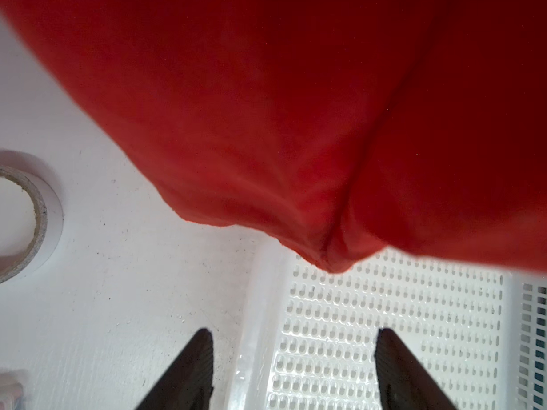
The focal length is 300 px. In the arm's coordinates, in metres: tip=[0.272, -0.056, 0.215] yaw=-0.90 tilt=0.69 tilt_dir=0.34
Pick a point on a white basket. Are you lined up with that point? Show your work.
White basket: pixel (536, 348)
Spot straight below the gripper: (239, 274)
Gap right in the image: about 0.315 m
Gap up in the image: about -0.081 m
Image right, in the arm's axes = (cos(yaw), sin(yaw)) = (cos(-0.90), sin(-0.90)) = (0.622, -0.783)
Image up, in the arm's axes = (-sin(yaw), cos(yaw)) = (0.783, 0.622)
Move = gap right * image right + gap up * image up = 0.315 * (0.622, -0.783) + (-0.081) * (0.783, 0.622) = (0.133, -0.297) m
New position = tip + move = (0.272, -0.056) + (0.133, -0.297) = (0.405, -0.353) m
Length of the move = sqrt(0.133^2 + (-0.297)^2) = 0.325 m
Lined up (within 0.02 m)? 0.325 >= 0.02, so no
